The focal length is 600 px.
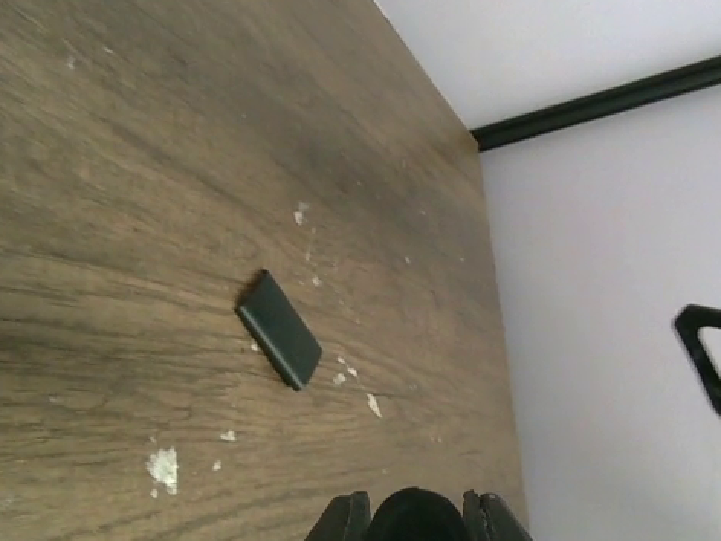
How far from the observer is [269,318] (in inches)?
13.33

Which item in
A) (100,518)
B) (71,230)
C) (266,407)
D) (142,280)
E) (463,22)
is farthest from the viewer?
(463,22)

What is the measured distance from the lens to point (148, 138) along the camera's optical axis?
29.6 centimetres

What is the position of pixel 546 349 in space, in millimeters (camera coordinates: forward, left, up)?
(833, -266, -113)

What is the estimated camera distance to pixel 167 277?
28.5 centimetres

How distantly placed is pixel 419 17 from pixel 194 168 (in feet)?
1.577

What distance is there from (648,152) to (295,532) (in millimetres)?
752

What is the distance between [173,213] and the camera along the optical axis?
0.979ft

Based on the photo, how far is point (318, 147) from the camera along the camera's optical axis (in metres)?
0.450

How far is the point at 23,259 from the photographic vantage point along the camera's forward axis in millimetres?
225

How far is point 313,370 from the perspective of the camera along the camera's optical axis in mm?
354

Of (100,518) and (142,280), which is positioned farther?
(142,280)

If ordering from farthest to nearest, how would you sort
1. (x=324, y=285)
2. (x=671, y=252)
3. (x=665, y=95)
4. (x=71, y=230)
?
(x=665, y=95) > (x=671, y=252) > (x=324, y=285) > (x=71, y=230)

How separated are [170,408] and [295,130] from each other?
0.225 metres

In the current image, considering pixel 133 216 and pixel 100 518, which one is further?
pixel 133 216

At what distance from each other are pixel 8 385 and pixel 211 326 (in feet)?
0.348

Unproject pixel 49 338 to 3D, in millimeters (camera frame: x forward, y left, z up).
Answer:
(226, 113, -25)

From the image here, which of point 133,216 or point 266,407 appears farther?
point 266,407

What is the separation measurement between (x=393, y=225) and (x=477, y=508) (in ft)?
1.546

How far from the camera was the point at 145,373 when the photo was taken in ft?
0.855

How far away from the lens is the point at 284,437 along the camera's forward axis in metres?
0.334

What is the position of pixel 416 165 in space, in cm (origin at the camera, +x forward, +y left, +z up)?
(64.0, -6.0, 11.0)

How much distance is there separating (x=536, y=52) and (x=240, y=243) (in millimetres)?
598
